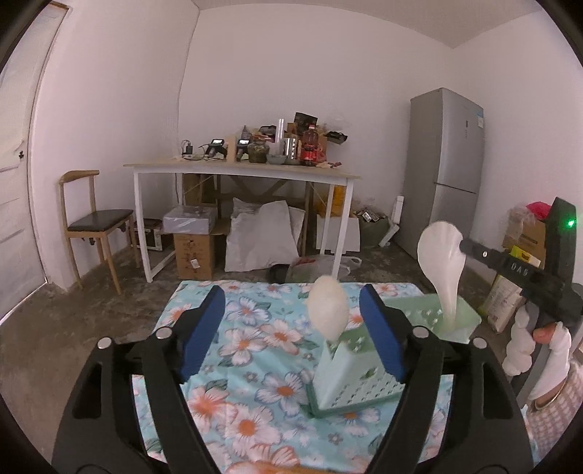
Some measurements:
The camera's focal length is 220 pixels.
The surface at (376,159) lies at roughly 210 centimetres from the camera.
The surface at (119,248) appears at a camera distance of 145 centimetres.
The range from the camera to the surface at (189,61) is 181 centimetres.
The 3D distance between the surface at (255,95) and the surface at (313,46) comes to 86 centimetres.
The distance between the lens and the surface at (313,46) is 176 centimetres.
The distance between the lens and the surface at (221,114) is 200 centimetres.
